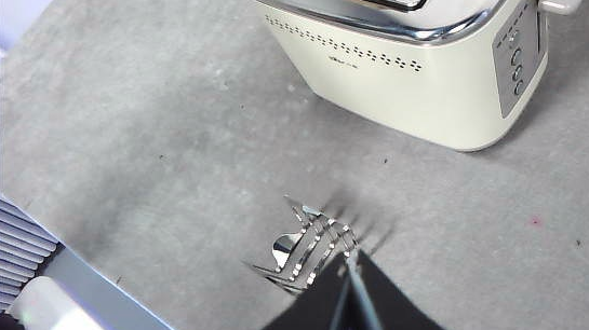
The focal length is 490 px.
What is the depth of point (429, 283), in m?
0.432
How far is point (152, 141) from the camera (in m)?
0.632
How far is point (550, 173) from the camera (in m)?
0.439
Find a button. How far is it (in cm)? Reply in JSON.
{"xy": [513, 37], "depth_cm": 36.3}
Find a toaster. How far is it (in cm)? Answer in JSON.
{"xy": [440, 60], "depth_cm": 34.4}
